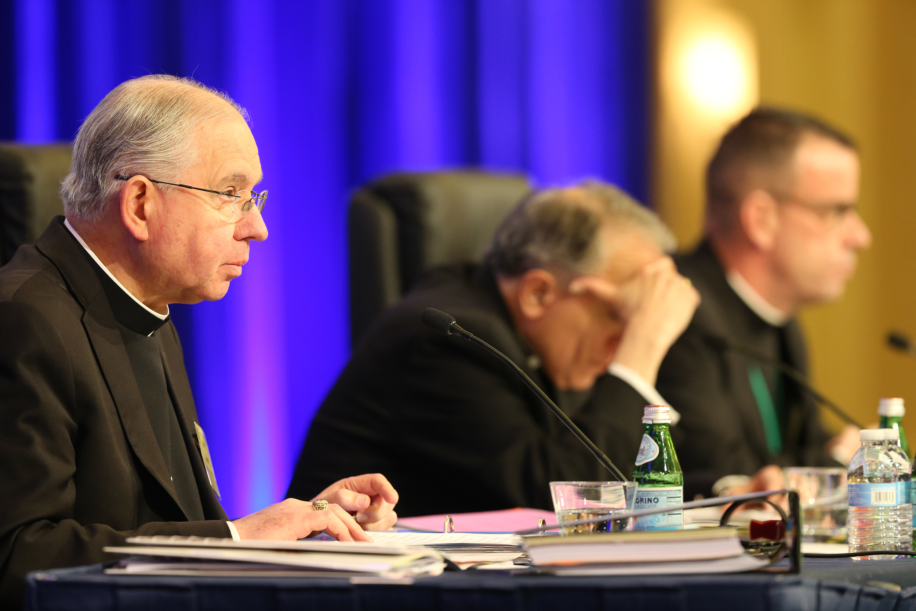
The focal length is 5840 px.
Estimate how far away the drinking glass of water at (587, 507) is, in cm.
605.5
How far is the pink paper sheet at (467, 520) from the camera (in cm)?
642.0
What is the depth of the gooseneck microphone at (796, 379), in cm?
701.1
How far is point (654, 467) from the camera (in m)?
6.121
